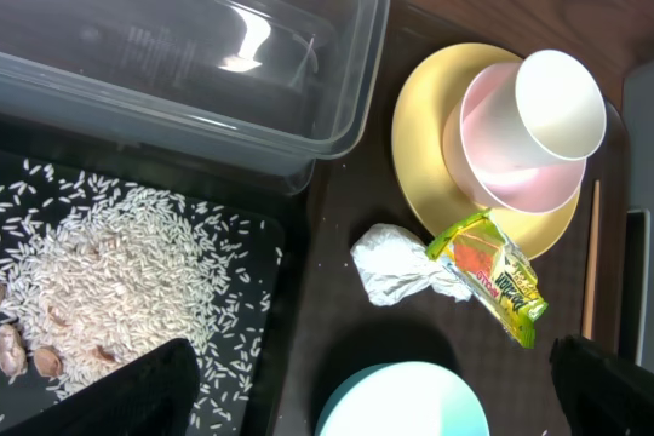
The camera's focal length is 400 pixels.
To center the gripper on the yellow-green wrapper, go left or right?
Right

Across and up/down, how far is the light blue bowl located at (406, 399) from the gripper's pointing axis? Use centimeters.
Right: 2.4 cm / down: 16.2 cm

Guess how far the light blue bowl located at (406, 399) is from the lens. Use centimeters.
About 27.4 cm

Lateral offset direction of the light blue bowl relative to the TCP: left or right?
Right

